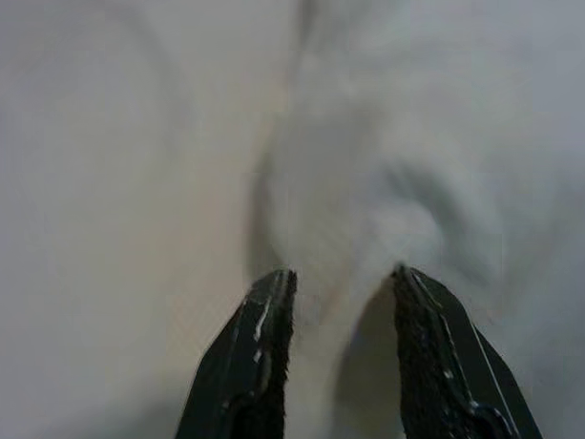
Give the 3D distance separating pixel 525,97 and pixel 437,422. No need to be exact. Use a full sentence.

Taking depth into account, pixel 525,97 and pixel 437,422 are 9 cm apart.

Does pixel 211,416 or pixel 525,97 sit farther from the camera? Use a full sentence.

Ranking pixel 211,416 and pixel 525,97 by depth, the farther comes out as pixel 525,97.

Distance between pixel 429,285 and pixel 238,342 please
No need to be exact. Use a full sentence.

The estimated distance from pixel 238,342 to pixel 429,285 is 4 cm.

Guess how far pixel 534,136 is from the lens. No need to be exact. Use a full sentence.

The camera depth at pixel 534,136 is 11 cm.

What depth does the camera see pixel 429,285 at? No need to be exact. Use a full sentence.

Pixel 429,285 is at a depth of 8 cm.

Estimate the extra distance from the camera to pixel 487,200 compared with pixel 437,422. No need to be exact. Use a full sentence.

The offset in depth of pixel 487,200 relative to pixel 437,422 is 3 cm.

